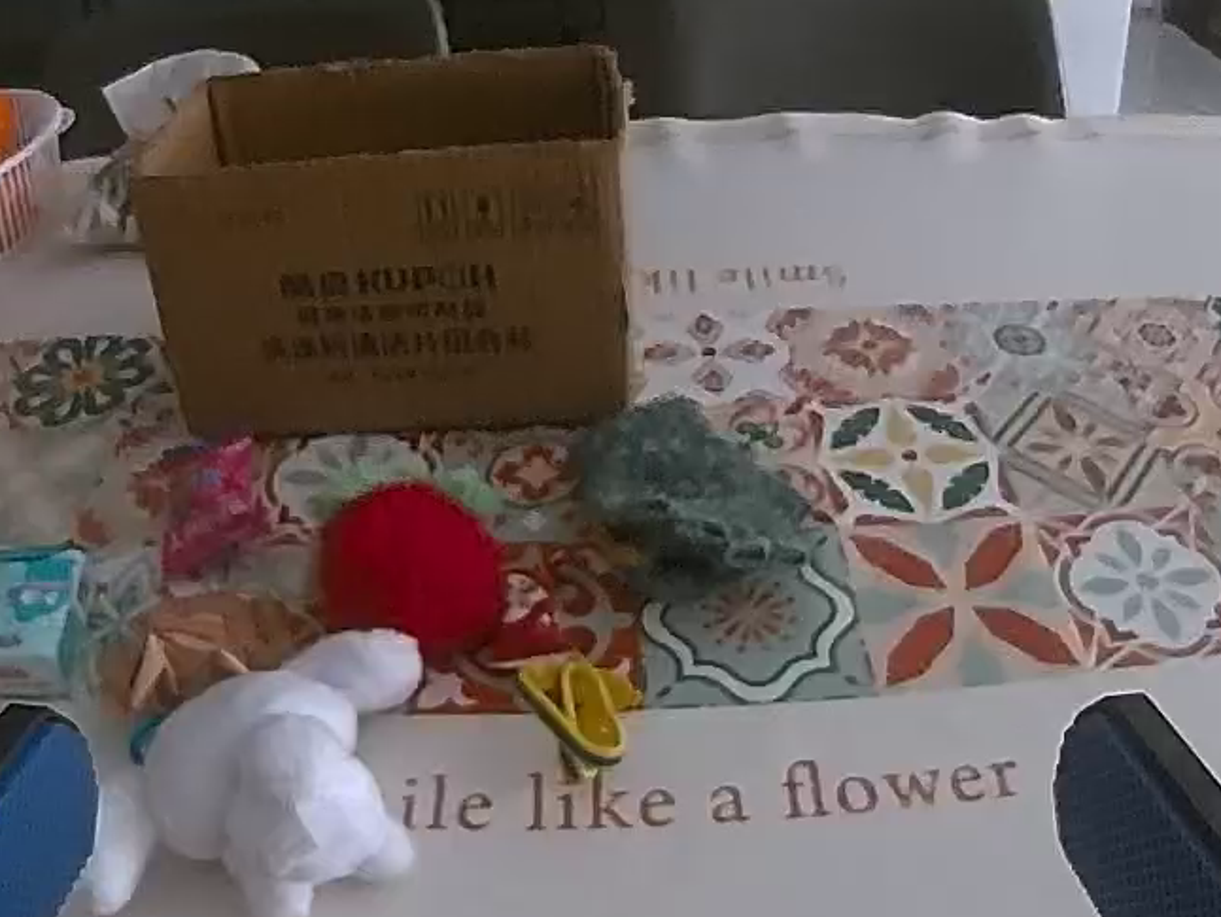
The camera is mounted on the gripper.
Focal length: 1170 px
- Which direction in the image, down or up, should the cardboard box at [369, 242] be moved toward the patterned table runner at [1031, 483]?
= down
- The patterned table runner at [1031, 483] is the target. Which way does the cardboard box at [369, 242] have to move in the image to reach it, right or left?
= right
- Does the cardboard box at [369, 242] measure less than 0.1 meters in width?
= No.
